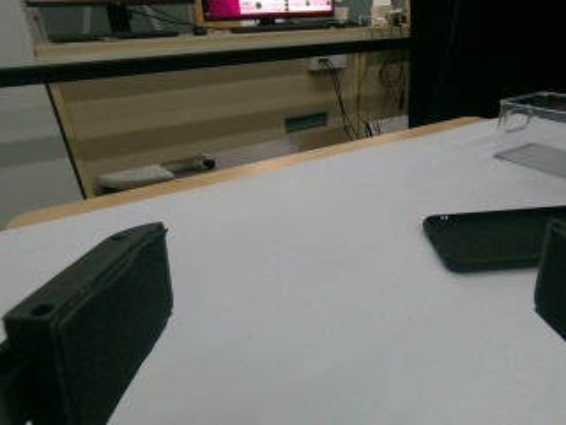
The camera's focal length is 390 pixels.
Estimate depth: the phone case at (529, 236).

Approx. 0.309 m.

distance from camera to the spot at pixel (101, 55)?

Approx. 1.254 m.

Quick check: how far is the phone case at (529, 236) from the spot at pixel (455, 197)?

Approx. 0.094 m.

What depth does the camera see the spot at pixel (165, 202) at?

Approx. 0.429 m.

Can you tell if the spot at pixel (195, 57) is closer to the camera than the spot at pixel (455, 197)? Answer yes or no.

No.

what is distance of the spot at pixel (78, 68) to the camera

Approx. 0.980 m.

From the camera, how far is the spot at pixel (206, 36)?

Approx. 1.468 m.

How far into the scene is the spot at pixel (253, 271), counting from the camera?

Approx. 0.302 m.

